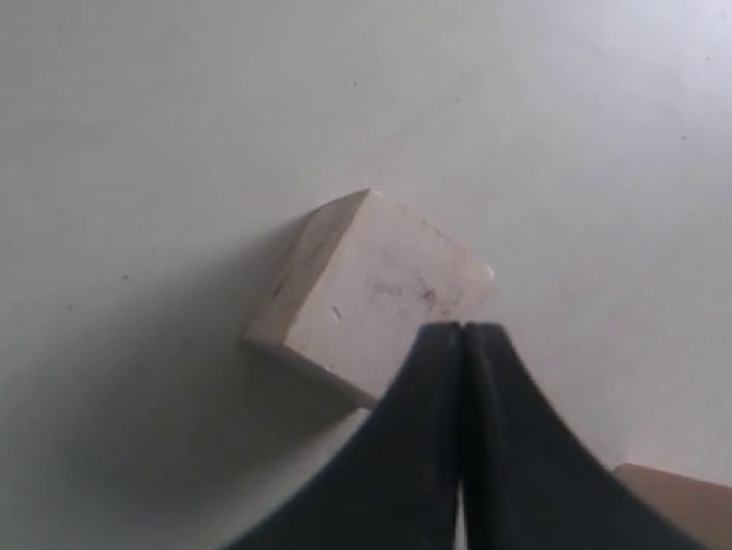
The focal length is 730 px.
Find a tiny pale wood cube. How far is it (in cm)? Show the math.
Location: (371, 272)
Opposite edges: (326, 378), (418, 217)
Size in pixels = √((418 - 326)² + (378 - 217)²) = 185 px
True size ≈ 4.2 cm
Depth = focal length × true size / size in pixels = 730 × 4.2 / 185 = 16.6 cm
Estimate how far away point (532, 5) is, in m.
0.26
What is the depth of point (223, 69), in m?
0.20
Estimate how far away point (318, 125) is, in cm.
20.9
